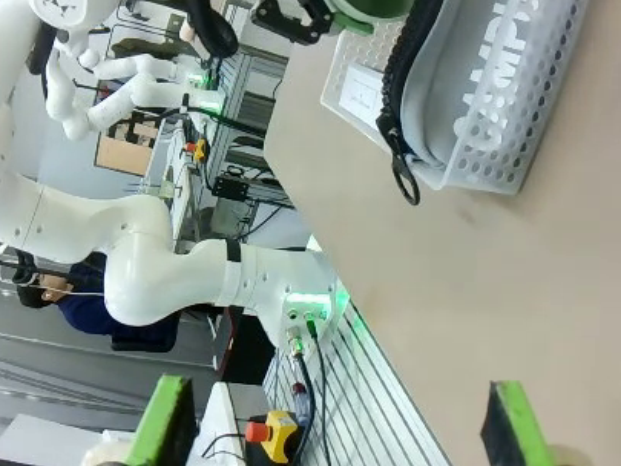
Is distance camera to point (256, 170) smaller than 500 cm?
Yep.
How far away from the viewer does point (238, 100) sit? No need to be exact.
223 cm.
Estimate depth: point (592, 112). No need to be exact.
35 cm.
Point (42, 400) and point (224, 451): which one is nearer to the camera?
Point (224, 451).
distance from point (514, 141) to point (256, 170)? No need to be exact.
210 cm.
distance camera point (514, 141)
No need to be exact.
39 cm.
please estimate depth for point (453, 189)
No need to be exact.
54 cm.
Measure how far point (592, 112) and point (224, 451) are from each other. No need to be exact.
105 cm.
